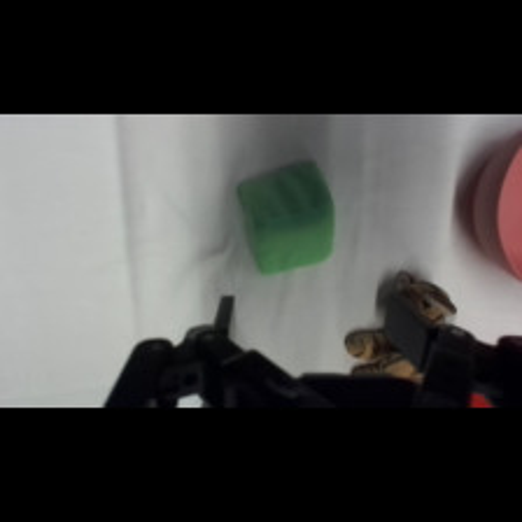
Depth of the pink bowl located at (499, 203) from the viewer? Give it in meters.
Approximately 0.240m.
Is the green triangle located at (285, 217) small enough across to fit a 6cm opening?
No
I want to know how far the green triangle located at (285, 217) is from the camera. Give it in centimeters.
25.1cm or so.
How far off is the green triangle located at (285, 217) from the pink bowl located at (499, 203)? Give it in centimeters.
It comes to 18.2cm.
